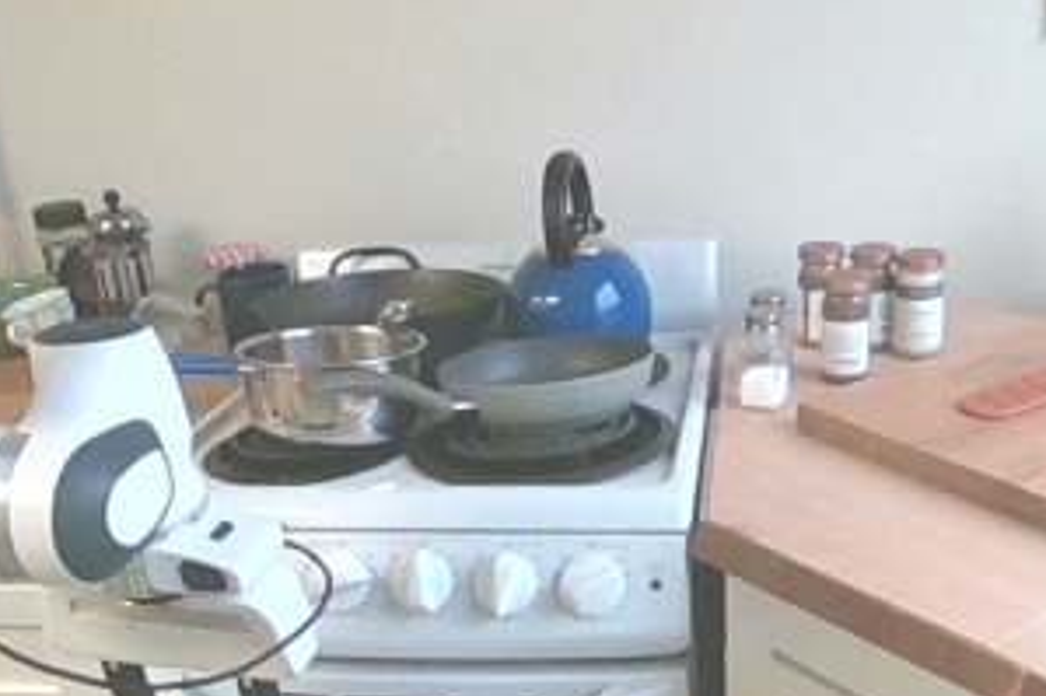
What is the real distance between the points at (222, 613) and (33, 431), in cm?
19.2
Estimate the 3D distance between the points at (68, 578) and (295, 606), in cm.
17.6
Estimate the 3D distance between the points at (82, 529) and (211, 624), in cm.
17.5
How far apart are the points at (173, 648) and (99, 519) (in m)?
0.198
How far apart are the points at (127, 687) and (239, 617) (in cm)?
14.3
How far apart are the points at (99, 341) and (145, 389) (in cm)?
4.0
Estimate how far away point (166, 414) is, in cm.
86.2
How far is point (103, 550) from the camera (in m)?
0.787
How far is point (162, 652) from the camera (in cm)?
95.9
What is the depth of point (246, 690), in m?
0.961
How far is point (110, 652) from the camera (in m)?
0.981
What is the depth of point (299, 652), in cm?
92.5
